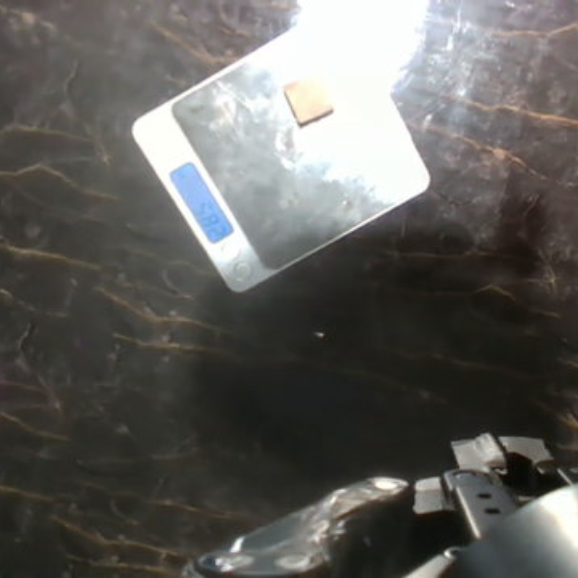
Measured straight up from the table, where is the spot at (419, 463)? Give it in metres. 0.00
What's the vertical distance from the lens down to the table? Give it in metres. 0.41
